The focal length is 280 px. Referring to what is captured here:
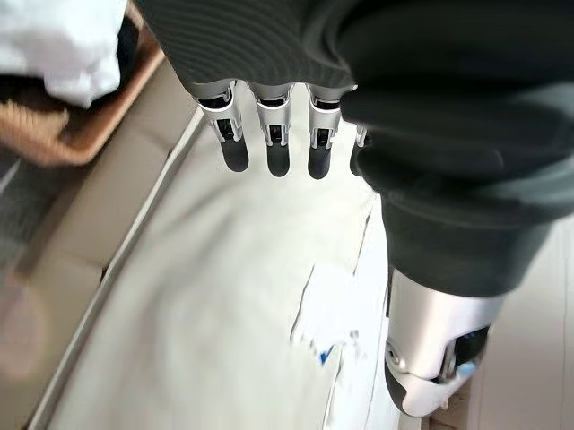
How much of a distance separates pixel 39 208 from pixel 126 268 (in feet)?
0.910

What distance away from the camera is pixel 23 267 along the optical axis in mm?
376

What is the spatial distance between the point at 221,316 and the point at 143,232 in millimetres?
176

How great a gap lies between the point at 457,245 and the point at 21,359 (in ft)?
1.658

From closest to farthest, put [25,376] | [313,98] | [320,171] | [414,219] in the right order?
[414,219] < [313,98] < [320,171] < [25,376]

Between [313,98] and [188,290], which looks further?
[188,290]

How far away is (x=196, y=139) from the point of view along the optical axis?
482 millimetres

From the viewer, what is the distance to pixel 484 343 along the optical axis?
0.069 metres

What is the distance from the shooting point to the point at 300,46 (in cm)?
6.3

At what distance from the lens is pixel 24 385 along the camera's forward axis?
34.9 centimetres

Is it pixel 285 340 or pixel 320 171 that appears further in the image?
pixel 285 340

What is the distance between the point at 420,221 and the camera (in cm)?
5.8

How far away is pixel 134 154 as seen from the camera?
0.439 metres

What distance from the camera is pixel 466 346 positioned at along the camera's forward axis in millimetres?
69

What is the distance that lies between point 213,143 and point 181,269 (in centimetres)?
21.3

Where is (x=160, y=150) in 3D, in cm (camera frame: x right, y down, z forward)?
(-22.8, -13.6, 46.4)

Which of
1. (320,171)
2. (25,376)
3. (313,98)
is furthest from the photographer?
(25,376)

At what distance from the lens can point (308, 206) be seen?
498 mm

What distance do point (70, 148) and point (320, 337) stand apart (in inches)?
20.92

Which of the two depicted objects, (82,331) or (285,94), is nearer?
(285,94)

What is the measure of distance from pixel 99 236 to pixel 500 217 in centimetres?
48.1

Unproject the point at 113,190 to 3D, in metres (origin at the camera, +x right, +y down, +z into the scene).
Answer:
(-0.275, -0.063, 0.419)
